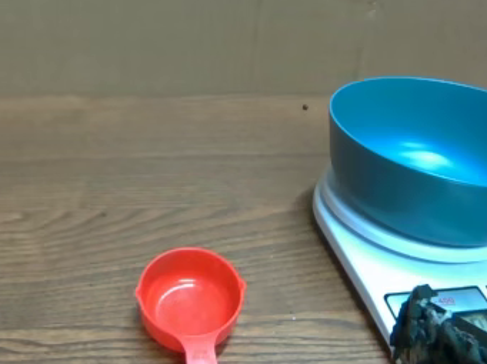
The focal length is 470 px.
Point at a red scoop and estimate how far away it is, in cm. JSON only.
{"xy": [192, 284], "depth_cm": 31.4}
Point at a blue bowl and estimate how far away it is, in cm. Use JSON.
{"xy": [459, 163], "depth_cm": 39.2}
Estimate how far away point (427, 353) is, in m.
0.088
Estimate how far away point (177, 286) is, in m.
0.313
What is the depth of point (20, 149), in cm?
48.5
